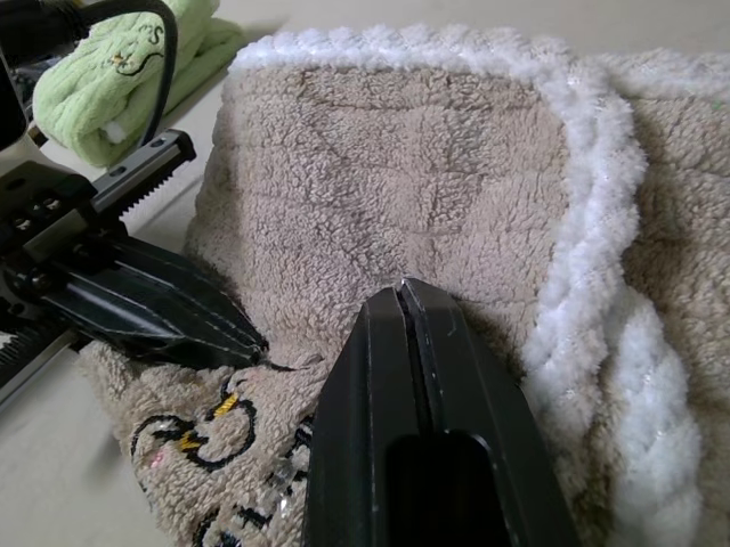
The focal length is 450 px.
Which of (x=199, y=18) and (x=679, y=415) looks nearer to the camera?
(x=679, y=415)

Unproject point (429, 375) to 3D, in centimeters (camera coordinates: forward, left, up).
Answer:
(6.6, -1.0, -1.5)

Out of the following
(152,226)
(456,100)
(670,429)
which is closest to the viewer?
(670,429)

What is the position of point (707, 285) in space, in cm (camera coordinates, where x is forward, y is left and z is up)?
(8.0, -6.2, -0.2)

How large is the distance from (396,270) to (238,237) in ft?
0.154

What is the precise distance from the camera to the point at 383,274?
10.4cm

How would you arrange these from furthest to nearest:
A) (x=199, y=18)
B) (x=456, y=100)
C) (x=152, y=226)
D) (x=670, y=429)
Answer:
(x=199, y=18) → (x=152, y=226) → (x=456, y=100) → (x=670, y=429)

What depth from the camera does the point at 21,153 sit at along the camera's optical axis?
137 millimetres

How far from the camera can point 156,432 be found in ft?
0.323

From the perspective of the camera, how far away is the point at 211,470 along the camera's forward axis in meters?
0.088

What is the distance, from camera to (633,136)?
0.261ft

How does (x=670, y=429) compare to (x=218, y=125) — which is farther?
(x=218, y=125)

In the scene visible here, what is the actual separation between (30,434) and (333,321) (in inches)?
5.56

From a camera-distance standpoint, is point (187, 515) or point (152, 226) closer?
point (187, 515)

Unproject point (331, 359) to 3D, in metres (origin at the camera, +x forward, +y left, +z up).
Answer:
(0.100, 0.007, -0.019)

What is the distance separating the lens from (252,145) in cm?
11.9

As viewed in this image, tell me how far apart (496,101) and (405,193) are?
27mm

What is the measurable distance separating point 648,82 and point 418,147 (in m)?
0.046

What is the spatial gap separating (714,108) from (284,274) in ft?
0.307

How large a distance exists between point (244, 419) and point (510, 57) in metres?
0.094

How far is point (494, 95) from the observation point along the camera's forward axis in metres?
0.093

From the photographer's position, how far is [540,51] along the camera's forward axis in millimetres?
91

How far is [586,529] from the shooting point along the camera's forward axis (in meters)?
0.066
